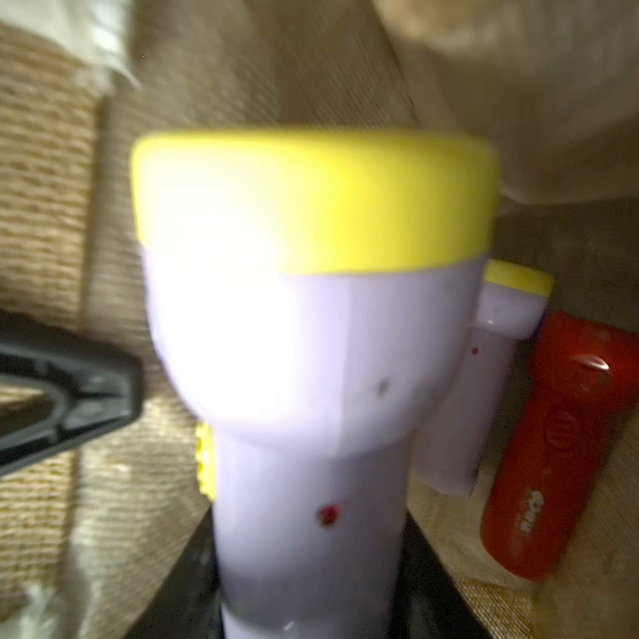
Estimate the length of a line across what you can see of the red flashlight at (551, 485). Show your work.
Real size ≈ 12.1 cm
Edges: (521, 576), (605, 325)
Apparent size = √((605 - 521)² + (576 - 325)²) = 265 px
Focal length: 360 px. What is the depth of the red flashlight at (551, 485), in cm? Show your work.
Depth = focal length × real size / apparent size = 360 × 12.1 / 265 = 16.4 cm
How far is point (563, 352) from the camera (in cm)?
17.0
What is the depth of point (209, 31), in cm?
6.9
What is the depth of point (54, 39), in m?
0.060
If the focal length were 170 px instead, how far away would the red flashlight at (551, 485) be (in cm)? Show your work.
Depth = focal length × real size / apparent size = 170 × 12.1 / 265 = 7.8 cm
